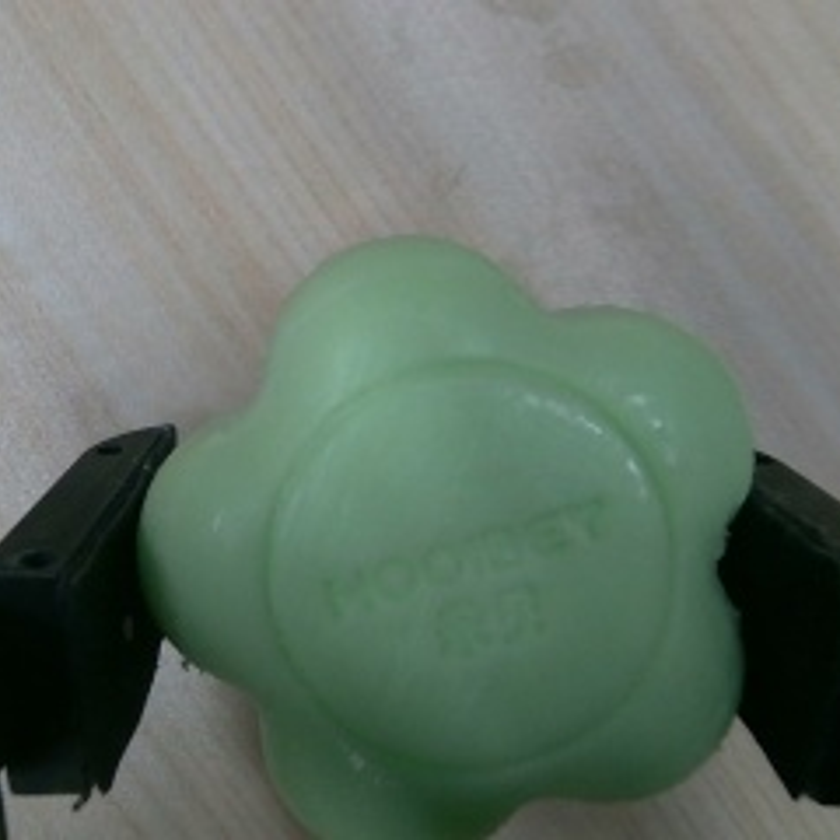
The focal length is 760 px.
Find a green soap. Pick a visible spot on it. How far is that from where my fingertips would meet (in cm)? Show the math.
Where the fingertips would meet: pixel (405, 463), depth ≈ 11.2 cm
Green soap: pixel (432, 533), depth ≈ 6.6 cm
Ahead = object depth − fingertip depth = 6.6 − 11.2 = -4.6 cm
Right of the fingertips ≈ -0.1 cm
Down from the fingertips ≈ 0.3 cm
Distance = √(ahead² + right² + down²) = √((-4.6)² + (-0.1)² + 0.3²) = 4.6 cm
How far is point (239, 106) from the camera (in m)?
0.105
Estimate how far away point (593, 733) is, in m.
0.068
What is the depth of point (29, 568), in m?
0.065
